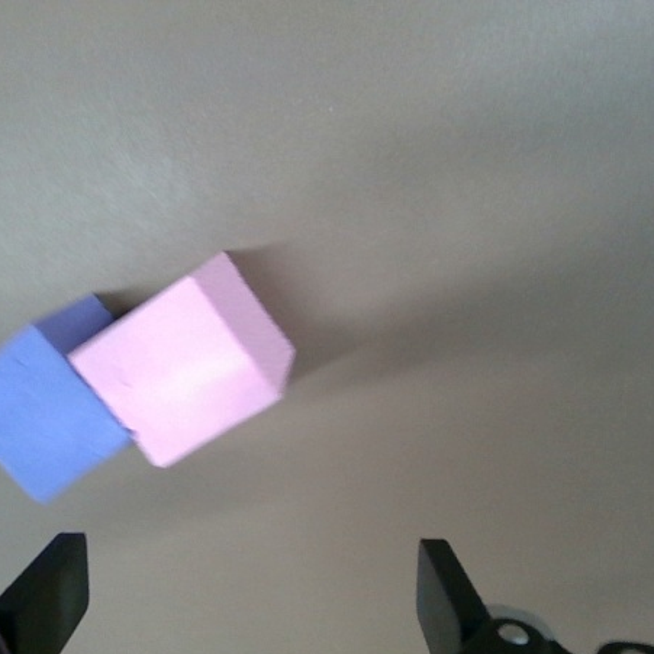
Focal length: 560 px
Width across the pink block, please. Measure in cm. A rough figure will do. 8 cm.
